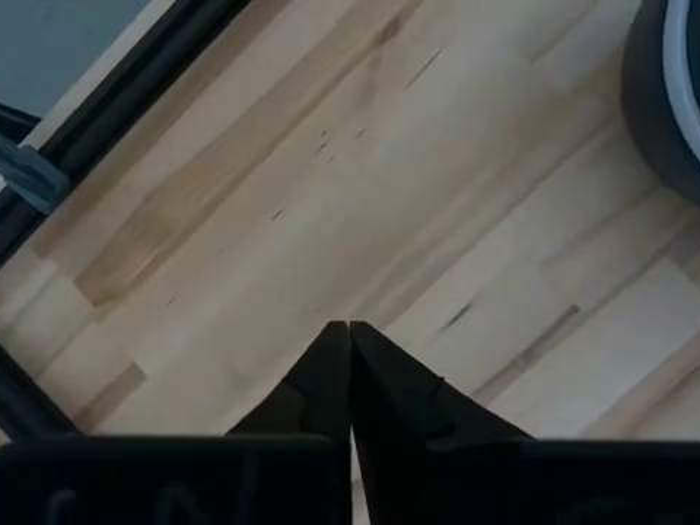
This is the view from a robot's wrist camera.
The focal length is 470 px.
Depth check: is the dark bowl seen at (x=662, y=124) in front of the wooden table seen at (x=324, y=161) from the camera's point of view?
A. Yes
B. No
A
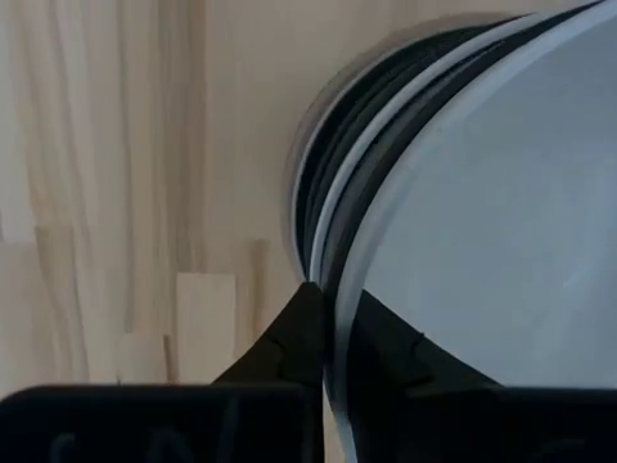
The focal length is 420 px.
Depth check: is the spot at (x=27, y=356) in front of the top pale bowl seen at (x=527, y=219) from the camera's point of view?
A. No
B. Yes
A
